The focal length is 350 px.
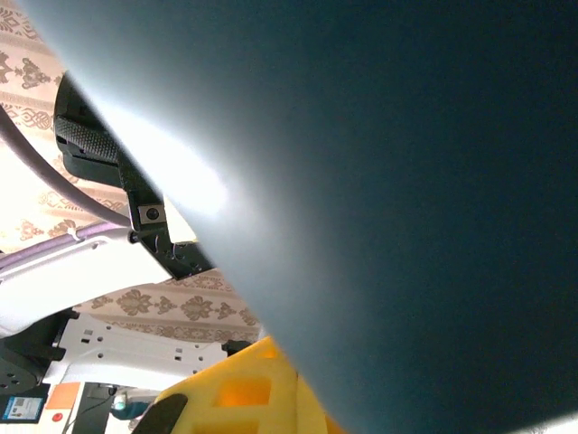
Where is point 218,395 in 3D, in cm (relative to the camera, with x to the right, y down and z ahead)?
(-1.4, 3.5, 6.8)

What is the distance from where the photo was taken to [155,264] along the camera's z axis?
28.2cm

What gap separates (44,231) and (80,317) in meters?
0.369

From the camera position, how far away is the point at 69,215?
670mm

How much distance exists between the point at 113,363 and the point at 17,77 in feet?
1.617

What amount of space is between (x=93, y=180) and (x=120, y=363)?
26.2cm

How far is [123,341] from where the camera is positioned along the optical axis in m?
0.416

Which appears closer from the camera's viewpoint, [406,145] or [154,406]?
[406,145]

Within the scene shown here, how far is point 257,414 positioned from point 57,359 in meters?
0.400

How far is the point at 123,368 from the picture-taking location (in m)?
0.403

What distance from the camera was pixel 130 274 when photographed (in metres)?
0.286

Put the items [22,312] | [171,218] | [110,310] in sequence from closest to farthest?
1. [171,218]
2. [22,312]
3. [110,310]

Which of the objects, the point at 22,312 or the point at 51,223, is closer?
the point at 22,312

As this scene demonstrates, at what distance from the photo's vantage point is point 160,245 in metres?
0.272

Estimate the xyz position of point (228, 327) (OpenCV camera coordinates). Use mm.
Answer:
(-150, 266, 843)

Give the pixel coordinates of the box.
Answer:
(405, 181)

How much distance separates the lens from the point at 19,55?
21.96 inches

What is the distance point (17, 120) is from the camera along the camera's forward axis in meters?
0.591
